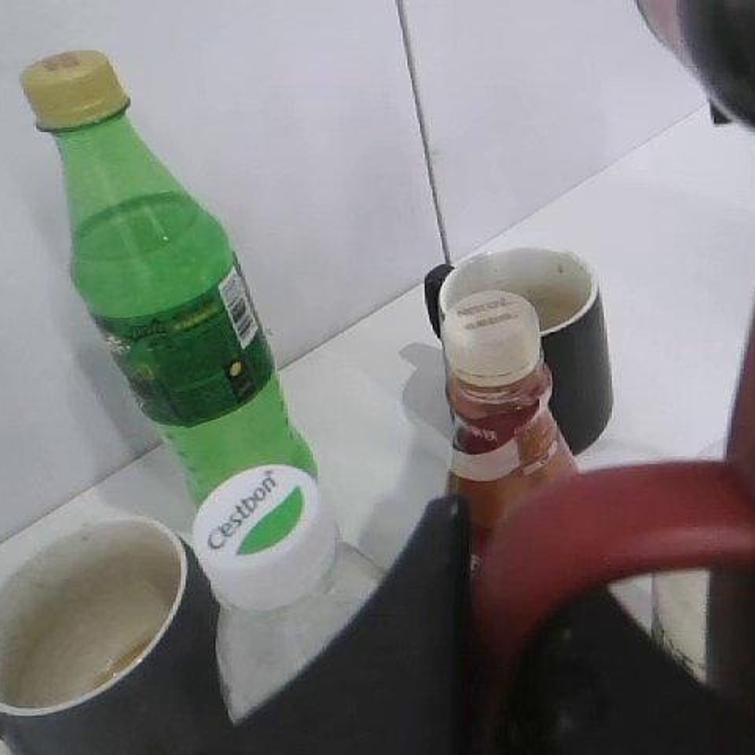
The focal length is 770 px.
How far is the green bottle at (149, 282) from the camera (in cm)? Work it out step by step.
Real size ≈ 5.8 cm
Edges: (90, 312), (228, 243)
Size in the image = √((228 - 90)² + (312 - 243)²) = 154 px
Distance = focal length · real size / size in the image = 770 · 5.8 / 154 = 29.0 cm
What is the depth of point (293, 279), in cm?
49.1
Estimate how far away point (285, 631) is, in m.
0.194
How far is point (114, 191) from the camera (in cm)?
28.5
